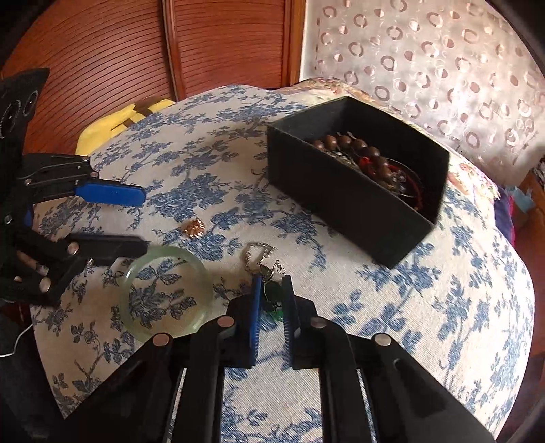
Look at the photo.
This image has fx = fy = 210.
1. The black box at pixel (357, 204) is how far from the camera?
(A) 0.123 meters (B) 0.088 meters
(A) 0.123 meters
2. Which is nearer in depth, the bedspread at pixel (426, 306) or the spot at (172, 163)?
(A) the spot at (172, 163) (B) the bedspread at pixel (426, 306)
(B) the bedspread at pixel (426, 306)
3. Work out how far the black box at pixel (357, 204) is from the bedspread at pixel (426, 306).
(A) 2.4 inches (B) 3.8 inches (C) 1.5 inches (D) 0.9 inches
(B) 3.8 inches
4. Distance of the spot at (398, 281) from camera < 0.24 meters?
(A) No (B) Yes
(B) Yes
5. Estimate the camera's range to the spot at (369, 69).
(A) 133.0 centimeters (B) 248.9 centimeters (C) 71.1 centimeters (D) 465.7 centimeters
(A) 133.0 centimeters
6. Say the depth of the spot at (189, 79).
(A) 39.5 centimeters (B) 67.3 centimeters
(B) 67.3 centimeters
